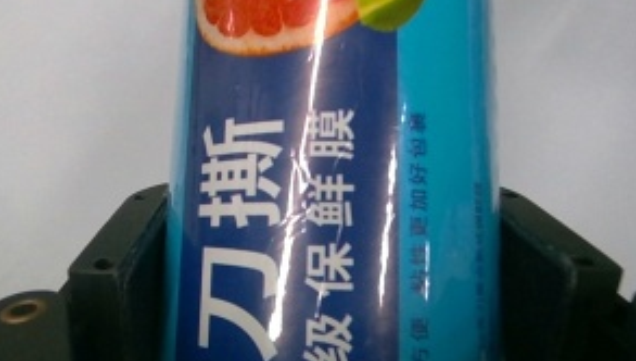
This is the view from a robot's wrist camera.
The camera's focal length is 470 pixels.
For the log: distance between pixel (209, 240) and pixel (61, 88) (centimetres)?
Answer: 26.5 cm.
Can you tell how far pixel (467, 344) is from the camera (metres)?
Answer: 0.063 m.
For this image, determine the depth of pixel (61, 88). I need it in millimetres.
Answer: 277 mm.
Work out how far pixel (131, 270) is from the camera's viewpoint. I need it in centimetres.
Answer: 6.6 cm.
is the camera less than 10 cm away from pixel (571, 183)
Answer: No.
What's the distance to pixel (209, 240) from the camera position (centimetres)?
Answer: 6.5 cm.
